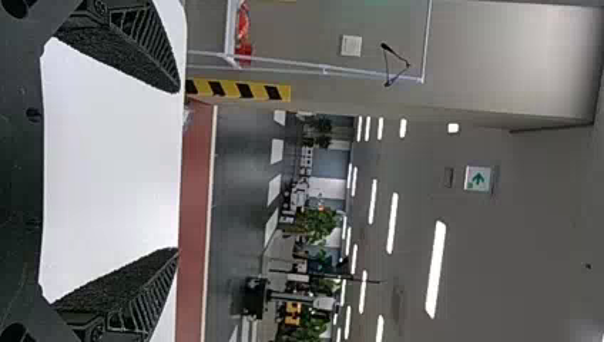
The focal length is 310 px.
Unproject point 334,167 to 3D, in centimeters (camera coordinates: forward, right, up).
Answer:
(993.6, 102.2, 7.3)

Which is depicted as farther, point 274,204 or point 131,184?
point 274,204

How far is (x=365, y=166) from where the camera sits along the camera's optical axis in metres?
9.051

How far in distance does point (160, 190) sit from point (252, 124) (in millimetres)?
4295

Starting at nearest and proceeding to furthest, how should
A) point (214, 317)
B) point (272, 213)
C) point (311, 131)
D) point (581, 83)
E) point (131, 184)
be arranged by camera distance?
point (131, 184) < point (581, 83) < point (214, 317) < point (272, 213) < point (311, 131)

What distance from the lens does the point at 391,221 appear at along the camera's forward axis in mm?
6456

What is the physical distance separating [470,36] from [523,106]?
544mm

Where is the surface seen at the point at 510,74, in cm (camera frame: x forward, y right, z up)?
(189.2, 129.1, 58.8)

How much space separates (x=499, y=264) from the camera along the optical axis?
8.847 ft

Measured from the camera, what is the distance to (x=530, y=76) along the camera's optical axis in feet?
6.184

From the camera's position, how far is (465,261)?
3293 mm

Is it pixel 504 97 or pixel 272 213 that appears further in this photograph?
pixel 272 213

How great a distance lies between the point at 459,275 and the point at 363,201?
18.204ft

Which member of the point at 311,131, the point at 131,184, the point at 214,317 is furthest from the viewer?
the point at 311,131

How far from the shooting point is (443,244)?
152.30 inches

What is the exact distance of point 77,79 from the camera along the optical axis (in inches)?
10.76

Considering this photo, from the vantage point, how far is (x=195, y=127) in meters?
2.600

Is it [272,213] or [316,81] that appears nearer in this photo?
[316,81]

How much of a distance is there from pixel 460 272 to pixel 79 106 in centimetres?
383.8

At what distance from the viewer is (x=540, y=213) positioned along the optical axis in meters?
2.264

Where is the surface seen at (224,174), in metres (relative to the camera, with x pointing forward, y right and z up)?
(3.480, -0.877, -0.055)

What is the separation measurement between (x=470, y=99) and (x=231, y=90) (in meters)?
1.529

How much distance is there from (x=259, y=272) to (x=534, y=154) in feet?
17.448
